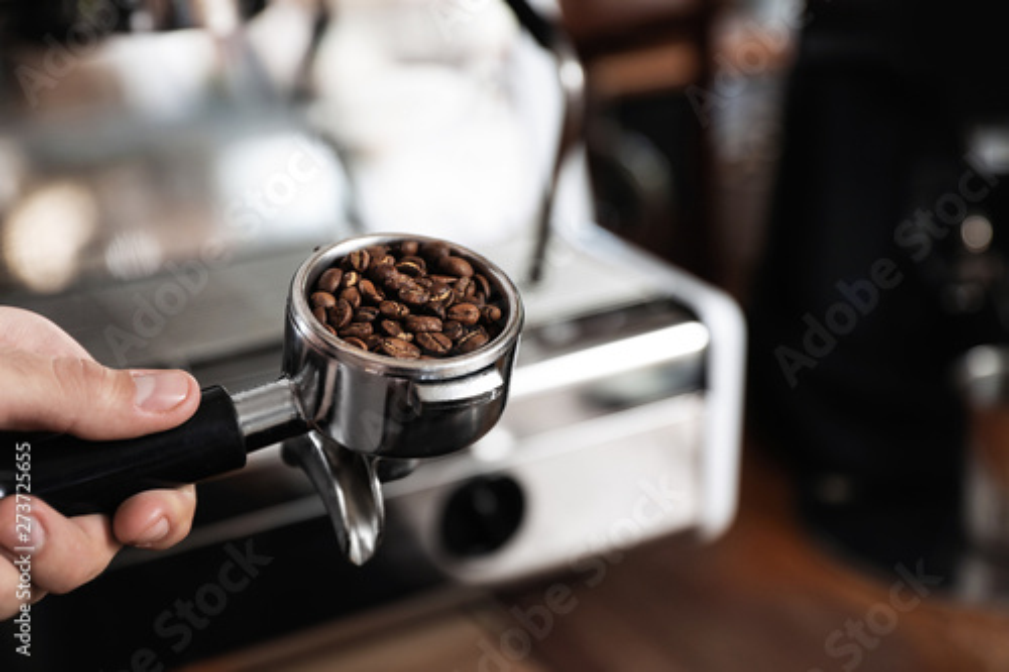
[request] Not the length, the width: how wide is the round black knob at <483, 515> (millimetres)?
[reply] 41 mm
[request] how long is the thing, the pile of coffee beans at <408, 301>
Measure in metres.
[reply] 0.064 m
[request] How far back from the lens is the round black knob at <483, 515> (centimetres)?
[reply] 73.1 cm
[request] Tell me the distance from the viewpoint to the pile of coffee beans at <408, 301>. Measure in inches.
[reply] 22.2 in
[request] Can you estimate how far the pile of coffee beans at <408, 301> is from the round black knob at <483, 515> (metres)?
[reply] 0.190 m
